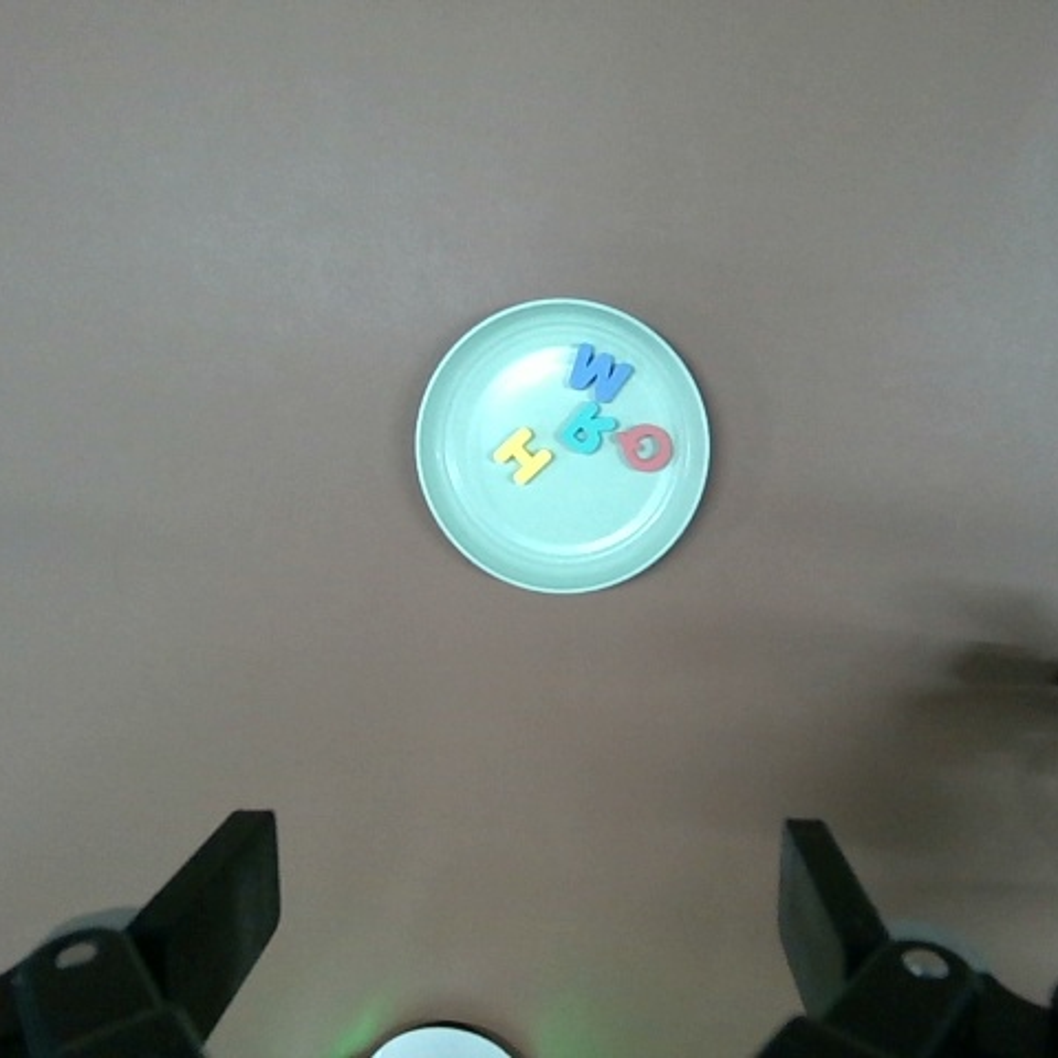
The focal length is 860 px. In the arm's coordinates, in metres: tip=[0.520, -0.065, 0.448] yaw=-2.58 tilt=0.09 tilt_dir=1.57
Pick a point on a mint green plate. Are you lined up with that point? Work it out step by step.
Mint green plate: at (589, 523)
Going straight down, the gripper lands at: (601, 521)
Gap right in the picture: about -0.009 m
Gap up in the picture: about -0.001 m
Picture right, in the arm's axes = (cos(yaw), sin(yaw)) = (cos(-2.58), sin(-2.58)) = (-0.846, -0.533)
Picture up, in the arm's axes = (-sin(yaw), cos(yaw)) = (0.533, -0.846)
Move = gap right * picture right + gap up * picture up = -0.009 * (-0.846, -0.533) + (-0.001) * (0.533, -0.846) = (0.007, 0.006) m
New position = tip + move = (0.520, -0.065) + (0.007, 0.006) = (0.527, -0.059) m
Distance to move = sqrt(0.007^2 + 0.006^2) = 0.009 m
Lined up (within 0.02 m)? 0.009 < 0.02, so yes
